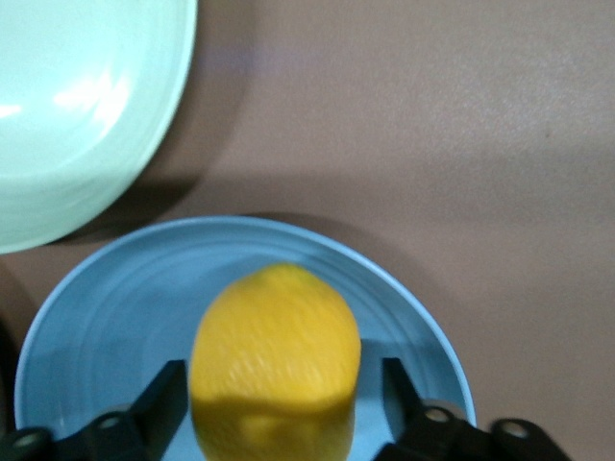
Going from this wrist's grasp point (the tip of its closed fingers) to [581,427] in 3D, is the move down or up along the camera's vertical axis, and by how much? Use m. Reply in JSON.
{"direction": "down", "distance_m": 0.030}

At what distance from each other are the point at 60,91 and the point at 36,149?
27 millimetres

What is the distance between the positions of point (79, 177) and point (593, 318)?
225mm

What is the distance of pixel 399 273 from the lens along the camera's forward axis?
0.531 feet

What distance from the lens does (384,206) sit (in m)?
0.16

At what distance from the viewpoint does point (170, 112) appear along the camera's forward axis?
134mm

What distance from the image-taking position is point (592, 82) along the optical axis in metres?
0.14

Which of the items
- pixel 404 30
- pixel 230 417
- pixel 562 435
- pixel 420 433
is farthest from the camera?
pixel 562 435

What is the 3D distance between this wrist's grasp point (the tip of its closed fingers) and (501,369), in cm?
9.7

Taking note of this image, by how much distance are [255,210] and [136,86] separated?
2.68 inches

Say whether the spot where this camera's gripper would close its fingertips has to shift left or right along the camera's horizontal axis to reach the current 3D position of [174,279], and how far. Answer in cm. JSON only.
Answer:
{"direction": "left", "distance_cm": 4.9}

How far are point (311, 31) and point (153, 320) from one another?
0.470ft

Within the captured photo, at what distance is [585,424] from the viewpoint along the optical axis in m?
0.17

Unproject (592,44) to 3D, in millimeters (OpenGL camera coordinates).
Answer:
(105, 70, -137)

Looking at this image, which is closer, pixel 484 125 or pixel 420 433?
pixel 420 433

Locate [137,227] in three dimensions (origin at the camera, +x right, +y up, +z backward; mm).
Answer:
(-79, 2, -170)

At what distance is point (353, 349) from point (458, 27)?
4.99 inches

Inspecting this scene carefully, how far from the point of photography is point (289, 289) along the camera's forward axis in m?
0.13

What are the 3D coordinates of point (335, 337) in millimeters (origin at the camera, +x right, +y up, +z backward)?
(9, -36, -128)

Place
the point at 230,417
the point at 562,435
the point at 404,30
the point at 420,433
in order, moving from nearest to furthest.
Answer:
1. the point at 420,433
2. the point at 230,417
3. the point at 404,30
4. the point at 562,435

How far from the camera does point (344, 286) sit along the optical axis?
0.523 feet

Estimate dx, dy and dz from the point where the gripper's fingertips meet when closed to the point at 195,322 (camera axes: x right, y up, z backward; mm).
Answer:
(-42, 18, -8)

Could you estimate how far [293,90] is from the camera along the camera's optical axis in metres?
0.15

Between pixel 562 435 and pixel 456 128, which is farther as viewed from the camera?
pixel 562 435

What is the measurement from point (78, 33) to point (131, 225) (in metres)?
0.08

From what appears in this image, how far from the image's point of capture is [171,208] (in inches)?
6.52
